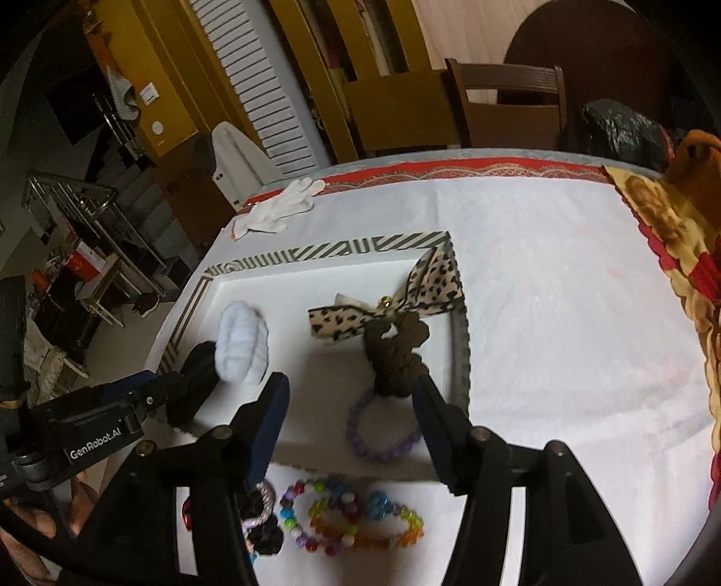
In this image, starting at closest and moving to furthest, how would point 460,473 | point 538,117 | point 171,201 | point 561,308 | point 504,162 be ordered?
1. point 460,473
2. point 561,308
3. point 504,162
4. point 538,117
5. point 171,201

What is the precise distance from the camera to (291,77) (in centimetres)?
77.9

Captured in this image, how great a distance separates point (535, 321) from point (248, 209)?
0.540 metres

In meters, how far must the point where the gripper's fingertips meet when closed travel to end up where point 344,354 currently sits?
0.124

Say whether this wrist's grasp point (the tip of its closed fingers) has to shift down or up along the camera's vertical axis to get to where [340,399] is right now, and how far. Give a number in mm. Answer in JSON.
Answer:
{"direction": "down", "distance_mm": 41}

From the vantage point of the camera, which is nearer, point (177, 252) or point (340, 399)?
point (340, 399)

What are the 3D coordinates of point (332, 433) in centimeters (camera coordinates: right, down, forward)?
(-1.3, 10.3, 21.1)

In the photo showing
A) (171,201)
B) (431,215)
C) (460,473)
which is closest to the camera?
(460,473)

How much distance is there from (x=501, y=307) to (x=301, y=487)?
0.237 m

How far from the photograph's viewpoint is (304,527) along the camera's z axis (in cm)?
16.5

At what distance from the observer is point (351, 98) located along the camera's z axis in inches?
28.40

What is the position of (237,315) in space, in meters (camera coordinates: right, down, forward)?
(-0.112, 0.007, 0.263)

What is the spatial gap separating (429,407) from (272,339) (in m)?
0.226

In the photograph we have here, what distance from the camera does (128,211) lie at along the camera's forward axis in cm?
188.7

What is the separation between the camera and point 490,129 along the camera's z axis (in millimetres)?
613

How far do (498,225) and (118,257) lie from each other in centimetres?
264.6

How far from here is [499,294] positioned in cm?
24.2

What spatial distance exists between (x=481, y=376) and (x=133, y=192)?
11.224 feet

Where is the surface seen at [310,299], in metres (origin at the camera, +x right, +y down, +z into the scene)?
(-0.042, -0.009, 0.307)

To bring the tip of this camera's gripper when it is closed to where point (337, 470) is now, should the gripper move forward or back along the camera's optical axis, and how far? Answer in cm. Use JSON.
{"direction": "forward", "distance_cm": 6.1}

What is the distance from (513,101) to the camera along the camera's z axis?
2.068 feet

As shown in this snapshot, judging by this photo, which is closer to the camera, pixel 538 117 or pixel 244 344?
pixel 244 344

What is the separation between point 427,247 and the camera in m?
0.278

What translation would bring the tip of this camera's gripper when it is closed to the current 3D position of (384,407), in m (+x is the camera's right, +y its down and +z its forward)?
(0.028, 0.043, 0.082)

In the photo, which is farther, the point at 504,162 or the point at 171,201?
the point at 171,201

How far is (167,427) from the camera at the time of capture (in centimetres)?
26.0

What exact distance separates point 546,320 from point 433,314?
0.370 ft
